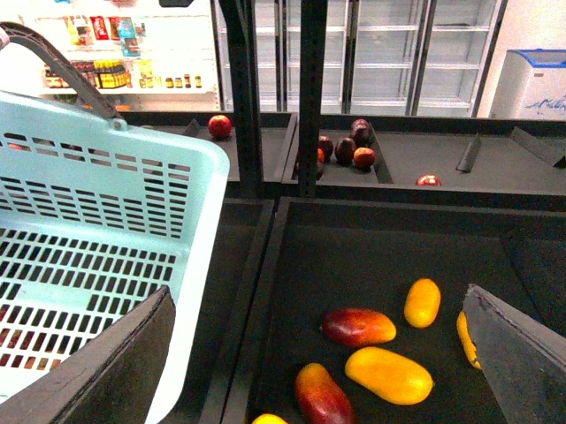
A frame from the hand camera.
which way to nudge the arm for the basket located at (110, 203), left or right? Left
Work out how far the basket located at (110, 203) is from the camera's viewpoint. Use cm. 45.6 cm
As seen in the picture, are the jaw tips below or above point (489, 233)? Below
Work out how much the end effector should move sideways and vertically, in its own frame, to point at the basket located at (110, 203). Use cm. Left 23.3 cm; down 14.4 cm
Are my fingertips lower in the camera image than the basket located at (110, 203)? Yes
